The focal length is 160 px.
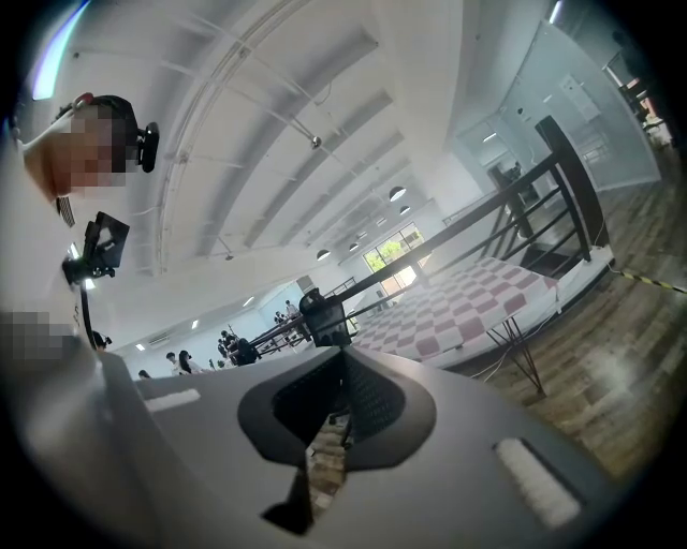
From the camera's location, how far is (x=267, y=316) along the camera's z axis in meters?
6.162

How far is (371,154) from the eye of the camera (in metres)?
4.466

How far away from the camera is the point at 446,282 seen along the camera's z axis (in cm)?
103.6

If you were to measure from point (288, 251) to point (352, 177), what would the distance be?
149.18 inches

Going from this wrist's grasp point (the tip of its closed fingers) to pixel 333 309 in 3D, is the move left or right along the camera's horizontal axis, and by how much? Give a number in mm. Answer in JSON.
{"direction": "left", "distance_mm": 81}

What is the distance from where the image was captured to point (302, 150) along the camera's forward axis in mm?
3274

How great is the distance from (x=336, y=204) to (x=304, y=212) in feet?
4.119

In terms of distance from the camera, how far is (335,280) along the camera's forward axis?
720.9 centimetres

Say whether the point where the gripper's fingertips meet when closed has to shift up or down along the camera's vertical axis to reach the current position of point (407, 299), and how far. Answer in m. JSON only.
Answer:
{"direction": "down", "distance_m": 0.176}

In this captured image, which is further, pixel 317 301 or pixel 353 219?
pixel 353 219

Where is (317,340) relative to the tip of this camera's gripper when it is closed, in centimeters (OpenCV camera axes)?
(-25.6, 65.0, 144.3)

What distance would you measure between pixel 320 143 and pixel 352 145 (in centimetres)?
220.2

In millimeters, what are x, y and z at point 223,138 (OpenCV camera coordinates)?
(-2017, -2232, 1907)

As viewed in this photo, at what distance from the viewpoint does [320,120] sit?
2.685 meters

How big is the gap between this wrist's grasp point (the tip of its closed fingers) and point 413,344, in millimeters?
683

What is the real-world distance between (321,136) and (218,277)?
15.684 feet

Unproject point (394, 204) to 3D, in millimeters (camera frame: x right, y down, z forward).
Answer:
(2329, -3036, 6923)

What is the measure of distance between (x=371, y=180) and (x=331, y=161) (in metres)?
2.211

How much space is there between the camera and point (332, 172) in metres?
4.410

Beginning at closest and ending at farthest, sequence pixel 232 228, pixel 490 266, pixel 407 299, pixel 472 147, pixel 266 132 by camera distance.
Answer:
1. pixel 490 266
2. pixel 407 299
3. pixel 266 132
4. pixel 472 147
5. pixel 232 228

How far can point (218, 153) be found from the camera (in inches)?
81.90

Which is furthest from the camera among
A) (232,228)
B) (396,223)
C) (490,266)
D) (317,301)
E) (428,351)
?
(396,223)

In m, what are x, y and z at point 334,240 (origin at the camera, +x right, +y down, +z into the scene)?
(-0.428, -1.437, 7.658)

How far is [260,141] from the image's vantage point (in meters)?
2.304

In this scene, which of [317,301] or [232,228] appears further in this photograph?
[232,228]

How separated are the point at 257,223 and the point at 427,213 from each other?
686.8 centimetres

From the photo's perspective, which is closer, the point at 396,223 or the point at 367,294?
the point at 396,223
